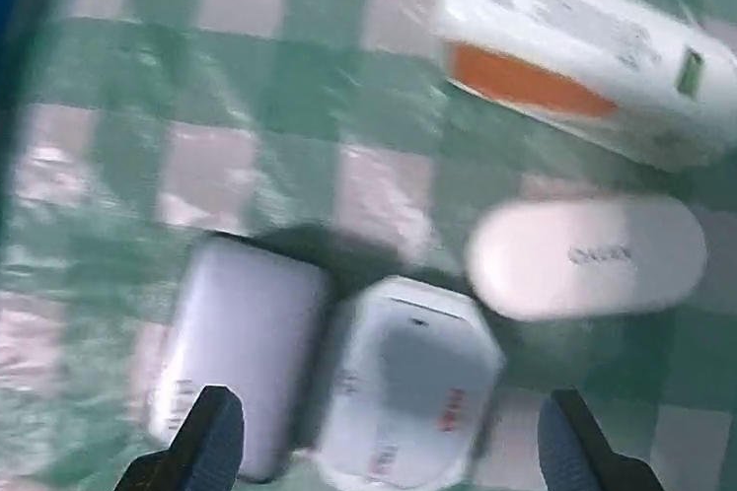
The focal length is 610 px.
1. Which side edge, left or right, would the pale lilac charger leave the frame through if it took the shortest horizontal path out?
Left
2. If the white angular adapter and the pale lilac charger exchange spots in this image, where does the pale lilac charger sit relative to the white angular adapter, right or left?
Right
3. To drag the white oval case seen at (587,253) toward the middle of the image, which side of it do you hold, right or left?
Left
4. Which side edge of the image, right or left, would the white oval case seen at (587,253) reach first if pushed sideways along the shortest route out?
Right
